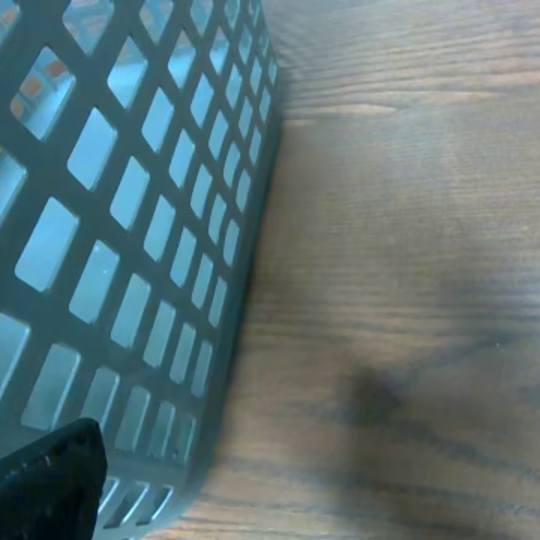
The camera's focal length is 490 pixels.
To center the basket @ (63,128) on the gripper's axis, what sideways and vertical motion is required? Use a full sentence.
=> The end effector points straight at the basket after shifting 7.4 cm to the left and 4.9 cm up.
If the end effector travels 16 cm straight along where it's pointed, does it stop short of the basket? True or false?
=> False
